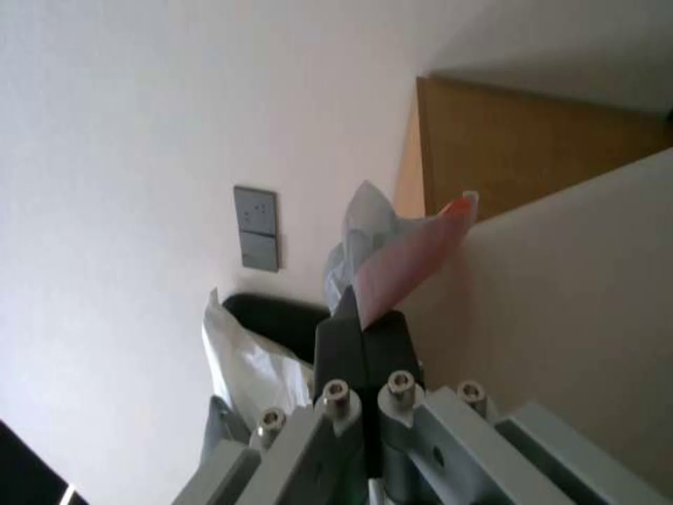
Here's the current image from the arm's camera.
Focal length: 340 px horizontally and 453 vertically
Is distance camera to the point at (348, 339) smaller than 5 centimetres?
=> no
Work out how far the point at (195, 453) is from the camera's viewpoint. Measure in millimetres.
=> 1546 millimetres
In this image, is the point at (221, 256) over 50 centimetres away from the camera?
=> yes
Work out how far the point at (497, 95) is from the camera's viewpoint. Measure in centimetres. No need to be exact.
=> 51 centimetres
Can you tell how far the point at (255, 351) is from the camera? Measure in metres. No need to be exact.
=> 0.81 metres
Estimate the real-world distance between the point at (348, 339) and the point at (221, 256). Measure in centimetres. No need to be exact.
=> 76 centimetres
